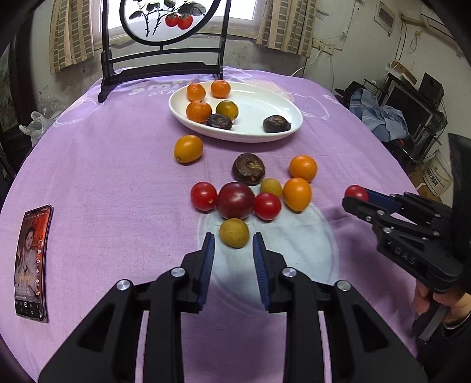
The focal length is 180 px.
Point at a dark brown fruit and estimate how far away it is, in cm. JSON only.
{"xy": [248, 168], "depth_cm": 21.9}
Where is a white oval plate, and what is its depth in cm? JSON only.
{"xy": [283, 103], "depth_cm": 36.3}
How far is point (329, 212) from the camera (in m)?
0.217
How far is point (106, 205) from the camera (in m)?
0.178
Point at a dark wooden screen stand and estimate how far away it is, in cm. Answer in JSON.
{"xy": [161, 67], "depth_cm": 40.1}
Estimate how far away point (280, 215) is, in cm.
20.6
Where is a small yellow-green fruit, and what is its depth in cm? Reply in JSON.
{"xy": [235, 232], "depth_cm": 16.2}
